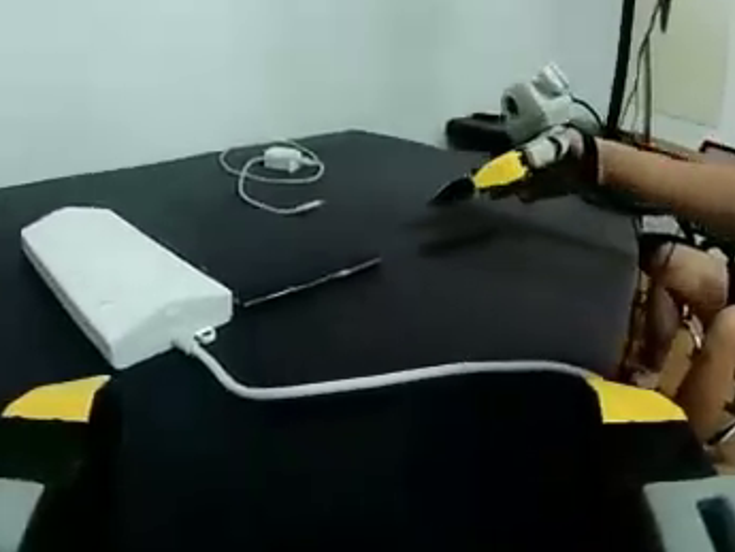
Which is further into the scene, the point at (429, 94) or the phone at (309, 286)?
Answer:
point at (429, 94)
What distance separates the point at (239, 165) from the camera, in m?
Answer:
0.695
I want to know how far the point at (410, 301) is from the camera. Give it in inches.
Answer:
15.1
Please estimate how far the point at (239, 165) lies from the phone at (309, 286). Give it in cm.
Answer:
39.5
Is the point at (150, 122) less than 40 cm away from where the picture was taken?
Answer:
no
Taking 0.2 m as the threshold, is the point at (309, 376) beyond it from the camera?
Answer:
yes
